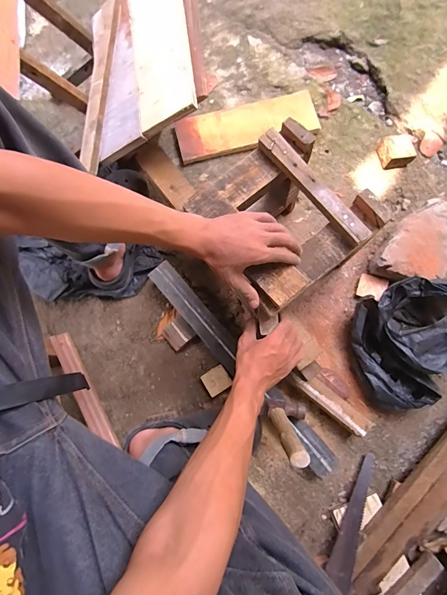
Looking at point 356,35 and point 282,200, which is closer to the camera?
point 282,200

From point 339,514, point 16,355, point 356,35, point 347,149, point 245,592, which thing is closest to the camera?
point 245,592

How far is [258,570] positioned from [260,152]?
54.9 centimetres

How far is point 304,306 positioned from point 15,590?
640mm

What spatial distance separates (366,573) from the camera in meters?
0.593

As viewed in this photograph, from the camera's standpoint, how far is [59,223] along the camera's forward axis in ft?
1.005

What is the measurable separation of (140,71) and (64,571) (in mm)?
739

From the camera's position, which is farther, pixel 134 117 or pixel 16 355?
pixel 134 117

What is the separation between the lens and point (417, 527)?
610 mm

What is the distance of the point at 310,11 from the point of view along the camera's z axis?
0.906m

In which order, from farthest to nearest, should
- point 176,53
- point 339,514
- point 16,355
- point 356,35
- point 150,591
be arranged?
1. point 356,35
2. point 339,514
3. point 176,53
4. point 16,355
5. point 150,591

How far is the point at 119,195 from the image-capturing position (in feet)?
1.117

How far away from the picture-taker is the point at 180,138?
0.819 metres

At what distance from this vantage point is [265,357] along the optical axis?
49.6 cm

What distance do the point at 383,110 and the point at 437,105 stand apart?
0.420 ft

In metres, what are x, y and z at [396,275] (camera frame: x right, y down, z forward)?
(0.370, -0.047, 0.694)

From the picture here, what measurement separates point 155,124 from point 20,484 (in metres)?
0.554

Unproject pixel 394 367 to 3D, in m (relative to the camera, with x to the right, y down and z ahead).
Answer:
(0.355, 0.145, 0.675)

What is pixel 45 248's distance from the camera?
0.760 meters

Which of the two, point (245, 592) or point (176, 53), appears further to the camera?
point (176, 53)

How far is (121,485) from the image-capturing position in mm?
375

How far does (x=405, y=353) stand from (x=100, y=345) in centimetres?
65.0

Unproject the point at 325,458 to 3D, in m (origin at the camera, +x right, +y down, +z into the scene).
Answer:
(0.201, 0.318, 0.638)
